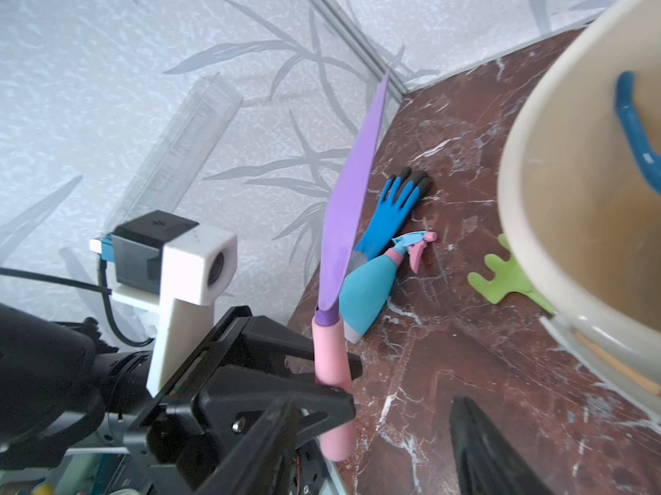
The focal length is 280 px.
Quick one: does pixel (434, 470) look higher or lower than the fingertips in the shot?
lower
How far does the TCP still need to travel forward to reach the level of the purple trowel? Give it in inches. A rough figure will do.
2
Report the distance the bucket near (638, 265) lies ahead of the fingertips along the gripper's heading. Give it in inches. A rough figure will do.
6
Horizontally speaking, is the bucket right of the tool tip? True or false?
true
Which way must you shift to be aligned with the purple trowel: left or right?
left
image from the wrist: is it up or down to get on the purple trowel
up
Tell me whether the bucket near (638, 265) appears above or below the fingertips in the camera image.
above
